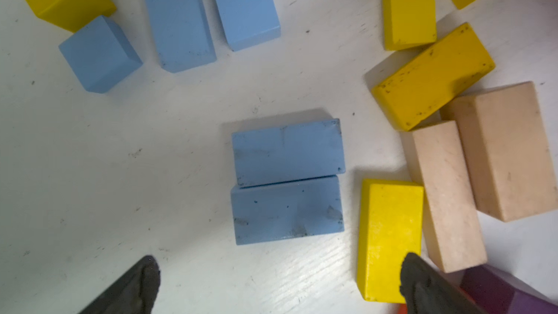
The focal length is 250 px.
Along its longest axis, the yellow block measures 6.2 centimeters.
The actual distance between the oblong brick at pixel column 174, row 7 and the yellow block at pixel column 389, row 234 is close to 16.5 centimeters.
